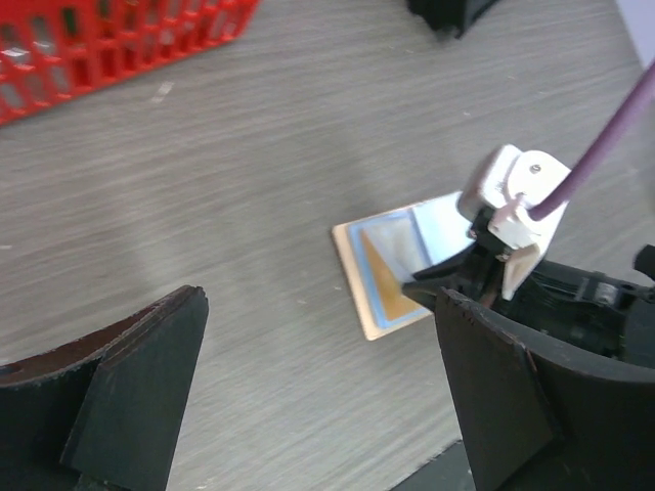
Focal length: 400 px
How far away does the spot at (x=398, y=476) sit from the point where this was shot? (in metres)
0.337 m.
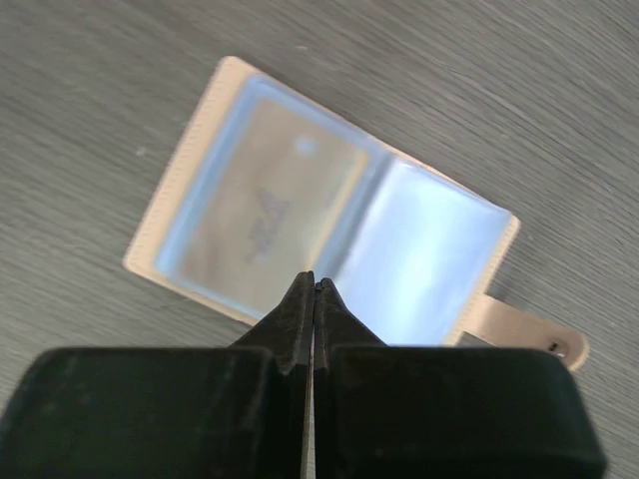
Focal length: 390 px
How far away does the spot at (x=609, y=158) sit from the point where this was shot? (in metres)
0.198 m.
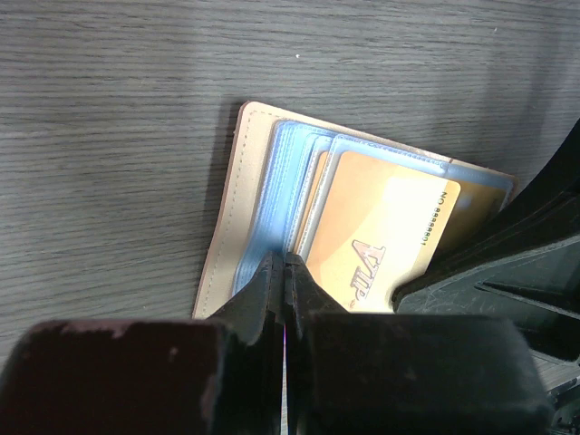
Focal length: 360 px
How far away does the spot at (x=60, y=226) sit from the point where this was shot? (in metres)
0.120 m.
